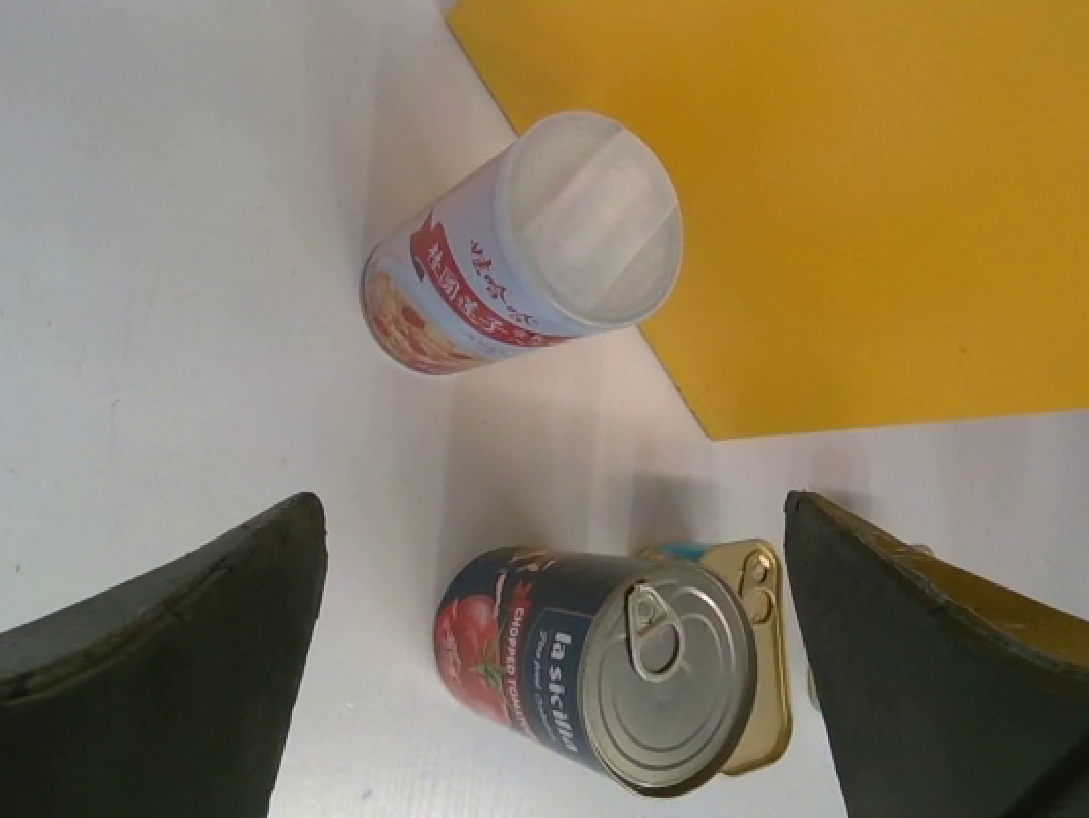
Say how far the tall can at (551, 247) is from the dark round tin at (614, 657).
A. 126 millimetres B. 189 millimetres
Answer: A
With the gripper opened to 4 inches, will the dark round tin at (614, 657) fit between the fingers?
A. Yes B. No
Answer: A
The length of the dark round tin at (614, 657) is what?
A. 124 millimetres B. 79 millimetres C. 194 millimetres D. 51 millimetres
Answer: A
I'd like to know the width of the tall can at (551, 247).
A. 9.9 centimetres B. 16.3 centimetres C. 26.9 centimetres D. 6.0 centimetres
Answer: D
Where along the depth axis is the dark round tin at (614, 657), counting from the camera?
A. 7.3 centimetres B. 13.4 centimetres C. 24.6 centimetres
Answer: C
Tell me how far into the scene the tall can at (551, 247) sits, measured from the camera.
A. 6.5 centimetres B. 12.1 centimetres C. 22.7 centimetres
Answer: C
